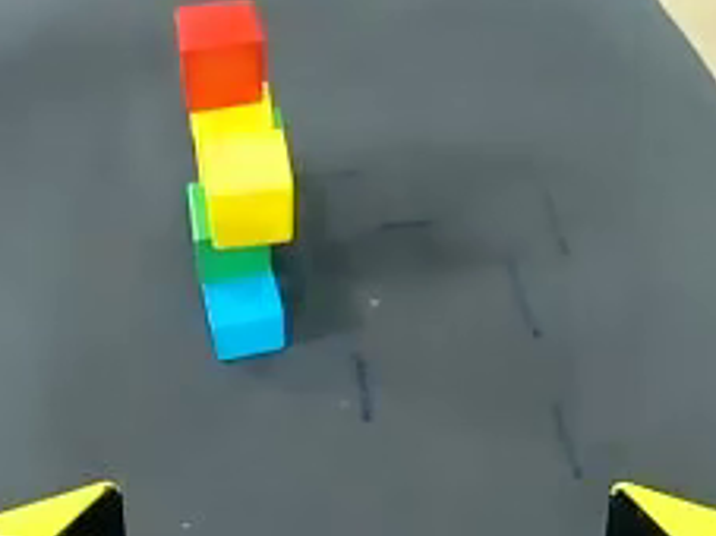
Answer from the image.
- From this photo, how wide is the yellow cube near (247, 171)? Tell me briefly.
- The yellow cube near (247, 171): about 3.1 centimetres.
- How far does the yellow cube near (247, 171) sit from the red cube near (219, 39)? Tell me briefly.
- Around 5.1 centimetres, point to point.
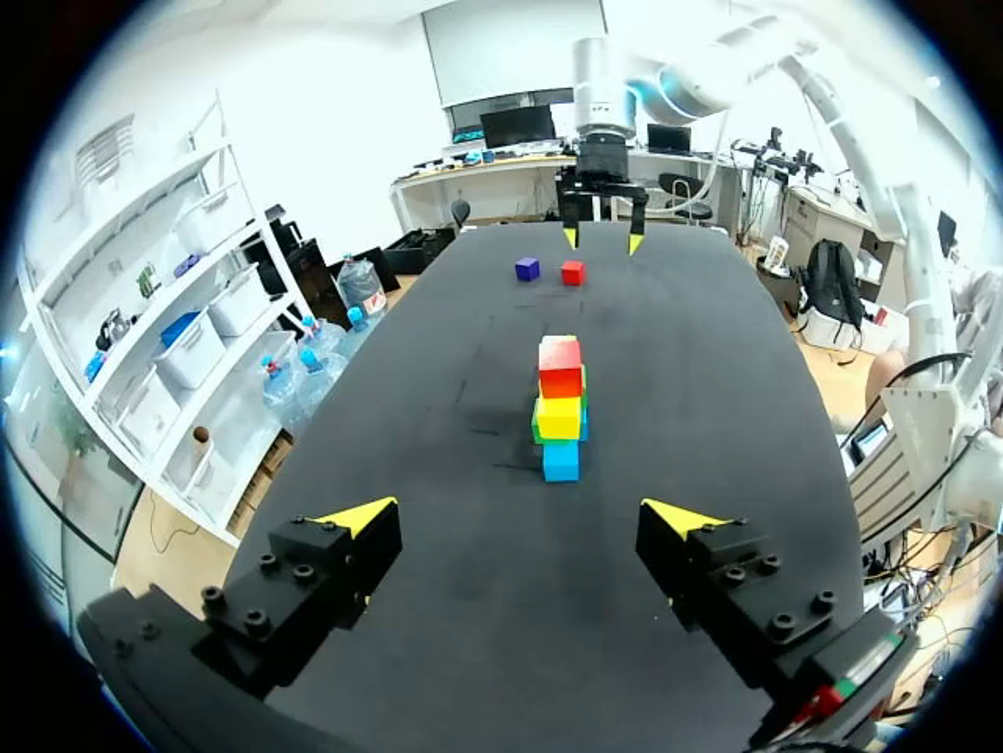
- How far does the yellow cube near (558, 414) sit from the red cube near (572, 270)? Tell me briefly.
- Around 34.3 centimetres, point to point.
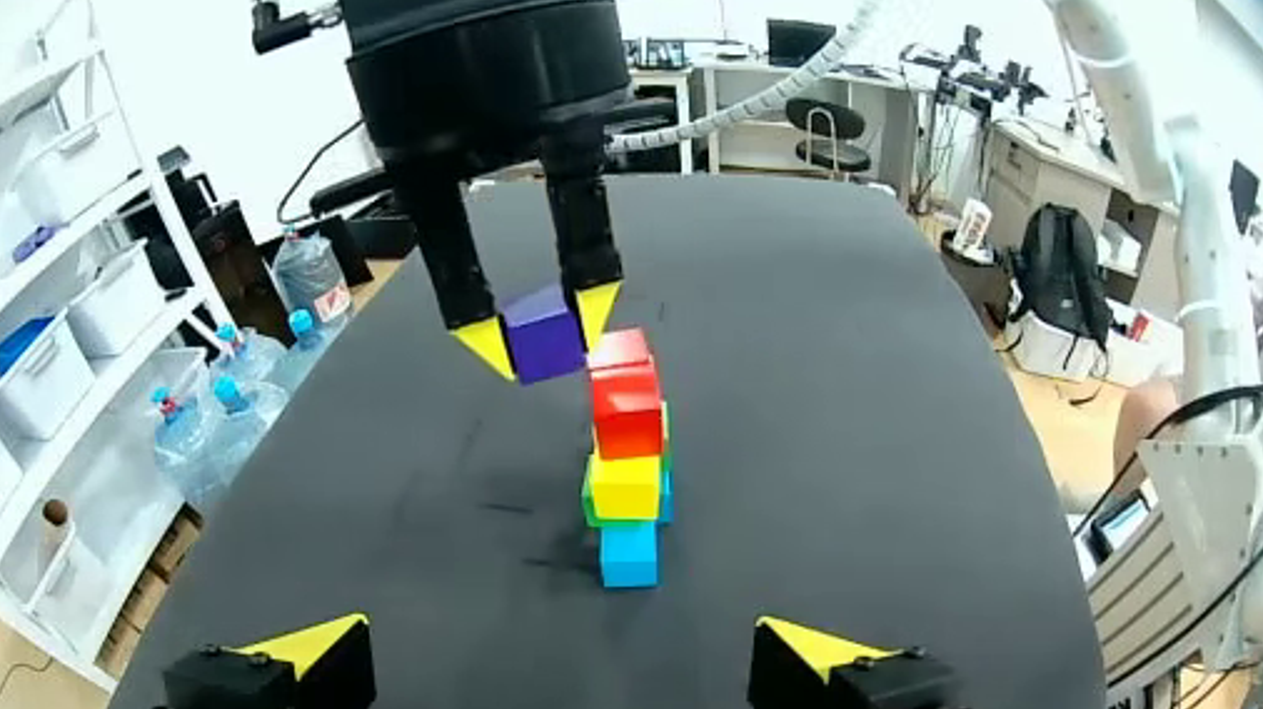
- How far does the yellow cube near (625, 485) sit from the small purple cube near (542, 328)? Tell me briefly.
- Around 8.1 centimetres, point to point.
